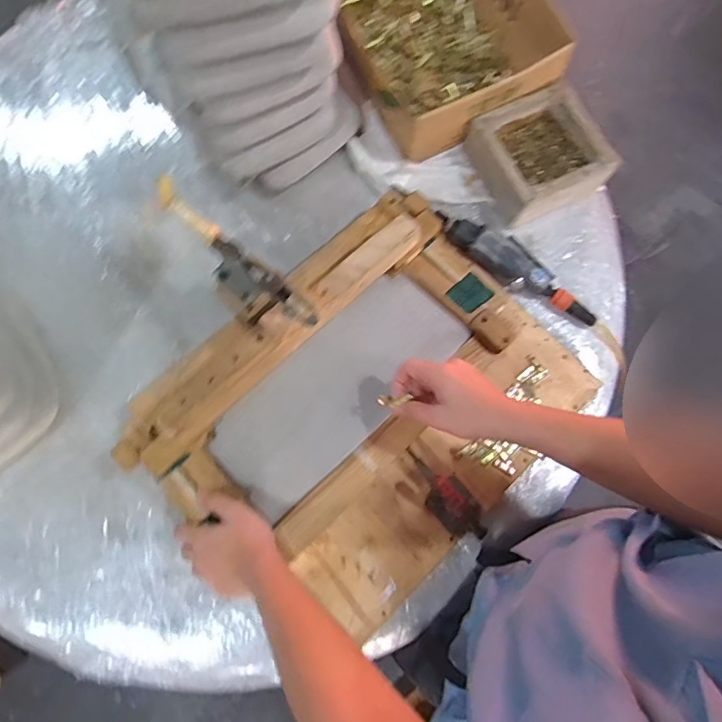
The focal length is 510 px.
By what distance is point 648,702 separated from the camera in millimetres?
256

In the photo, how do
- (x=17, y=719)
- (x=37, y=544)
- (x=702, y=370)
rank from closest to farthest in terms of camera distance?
1. (x=37, y=544)
2. (x=17, y=719)
3. (x=702, y=370)

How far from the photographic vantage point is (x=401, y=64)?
870mm

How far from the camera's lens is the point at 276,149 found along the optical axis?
720 millimetres

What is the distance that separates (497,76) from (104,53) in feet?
2.19

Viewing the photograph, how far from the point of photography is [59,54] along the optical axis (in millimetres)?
899

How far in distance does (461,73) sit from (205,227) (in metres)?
0.55

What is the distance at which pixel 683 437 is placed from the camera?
5.555 feet

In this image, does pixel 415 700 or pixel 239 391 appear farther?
pixel 415 700

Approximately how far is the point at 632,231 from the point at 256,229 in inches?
52.74

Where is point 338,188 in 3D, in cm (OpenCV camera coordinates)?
(-3.7, -28.3, 83.7)

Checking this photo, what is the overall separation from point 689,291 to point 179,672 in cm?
171.7

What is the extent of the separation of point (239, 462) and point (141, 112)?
596 mm

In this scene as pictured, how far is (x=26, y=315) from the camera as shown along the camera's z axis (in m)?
0.73

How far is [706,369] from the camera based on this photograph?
164.5cm

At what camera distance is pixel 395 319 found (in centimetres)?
70.4

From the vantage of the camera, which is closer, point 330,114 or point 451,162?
point 330,114

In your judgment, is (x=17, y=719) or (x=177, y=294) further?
(x=17, y=719)

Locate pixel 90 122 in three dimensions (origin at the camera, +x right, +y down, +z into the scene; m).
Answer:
(-0.444, -0.392, 0.840)

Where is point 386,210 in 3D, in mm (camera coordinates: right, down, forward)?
(37, -217, 735)

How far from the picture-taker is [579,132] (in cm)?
78.5

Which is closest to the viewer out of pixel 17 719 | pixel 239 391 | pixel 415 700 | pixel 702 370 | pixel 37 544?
pixel 239 391

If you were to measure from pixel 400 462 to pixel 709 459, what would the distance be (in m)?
1.44
